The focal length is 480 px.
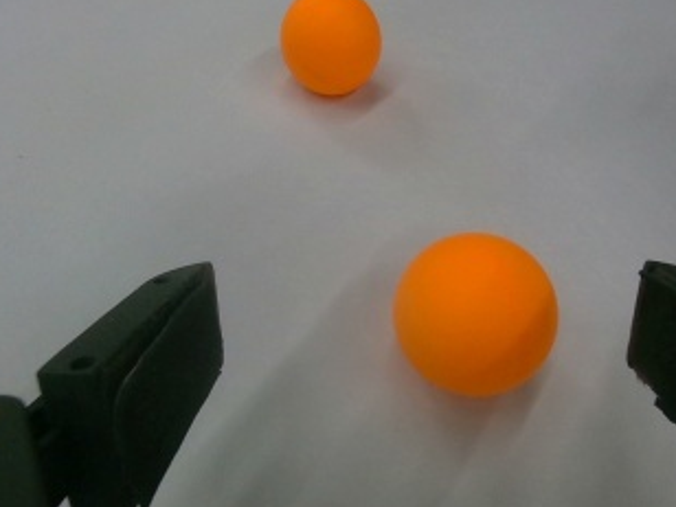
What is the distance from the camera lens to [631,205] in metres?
0.171

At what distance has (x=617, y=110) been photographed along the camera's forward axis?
20.5 cm

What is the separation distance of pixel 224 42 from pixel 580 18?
0.192 meters

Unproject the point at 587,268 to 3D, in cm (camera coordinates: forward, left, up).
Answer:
(15.2, -8.3, -0.5)

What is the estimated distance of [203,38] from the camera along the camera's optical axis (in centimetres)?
22.3

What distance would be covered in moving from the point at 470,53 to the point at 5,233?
0.665ft

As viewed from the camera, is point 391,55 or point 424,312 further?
point 391,55

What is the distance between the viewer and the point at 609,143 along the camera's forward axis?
0.628ft

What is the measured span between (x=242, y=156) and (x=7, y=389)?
9.9 centimetres

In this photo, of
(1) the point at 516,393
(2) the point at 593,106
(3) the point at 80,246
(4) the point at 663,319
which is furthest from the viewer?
(2) the point at 593,106

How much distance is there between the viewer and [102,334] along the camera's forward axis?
0.069m

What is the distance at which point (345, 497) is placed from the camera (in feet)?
0.364

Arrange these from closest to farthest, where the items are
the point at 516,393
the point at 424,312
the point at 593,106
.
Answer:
the point at 424,312, the point at 516,393, the point at 593,106

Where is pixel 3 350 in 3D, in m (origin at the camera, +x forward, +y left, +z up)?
(0.131, 0.087, -0.025)

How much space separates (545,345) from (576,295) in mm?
51

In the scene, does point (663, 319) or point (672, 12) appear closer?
point (663, 319)

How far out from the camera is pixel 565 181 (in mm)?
177

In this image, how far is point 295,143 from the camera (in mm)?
183

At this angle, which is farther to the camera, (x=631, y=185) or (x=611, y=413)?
(x=631, y=185)

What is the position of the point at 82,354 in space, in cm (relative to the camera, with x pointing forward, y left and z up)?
(6.4, 3.3, -1.3)

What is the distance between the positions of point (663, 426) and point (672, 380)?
58 mm

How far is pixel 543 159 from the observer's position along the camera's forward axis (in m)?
0.183

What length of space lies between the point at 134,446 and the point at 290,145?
0.440 ft
